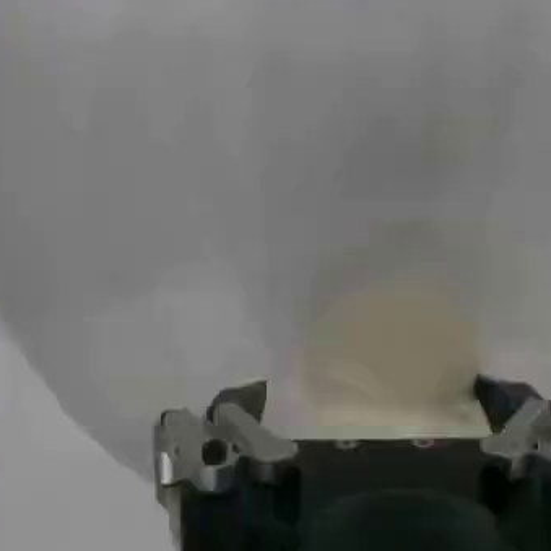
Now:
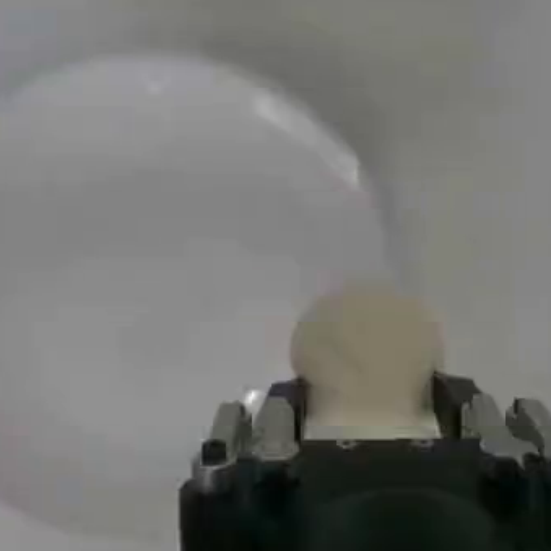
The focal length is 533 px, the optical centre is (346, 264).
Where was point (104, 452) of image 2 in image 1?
[272, 402]
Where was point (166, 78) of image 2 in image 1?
out of view
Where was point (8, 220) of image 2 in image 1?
[117, 33]
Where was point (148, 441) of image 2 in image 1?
[335, 387]
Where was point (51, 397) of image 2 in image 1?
[192, 316]
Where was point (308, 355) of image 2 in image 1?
moved
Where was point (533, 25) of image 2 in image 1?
out of view
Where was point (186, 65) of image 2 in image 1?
out of view
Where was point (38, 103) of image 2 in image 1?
out of view
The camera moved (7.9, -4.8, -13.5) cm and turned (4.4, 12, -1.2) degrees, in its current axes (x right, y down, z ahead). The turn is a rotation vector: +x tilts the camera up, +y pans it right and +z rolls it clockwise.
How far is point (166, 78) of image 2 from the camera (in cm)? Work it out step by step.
In image 1: out of view, so can't triangulate
Depth by eye ≈ 33.4 cm
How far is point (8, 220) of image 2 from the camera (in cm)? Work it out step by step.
In image 1: (117, 33)
Lens distortion: small
Corrected for the turn = (117, 33) rotated by (-4.4, -12, 1.2) degrees = (-15, 49)
Parallax in y = 49 − 220 = -171 px
Pixels from centre = 49 − 264 = -215 px
Depth = (focal length × move down − pixels from centre × move ahead) ÷ parallax = (533 × (-4.8) − (-215) × (-13.5)) ÷ (-171) = (-2558.4 − 2902.5) ÷ (-171) = -5460.9 ÷ (-171) = 31.9 cm
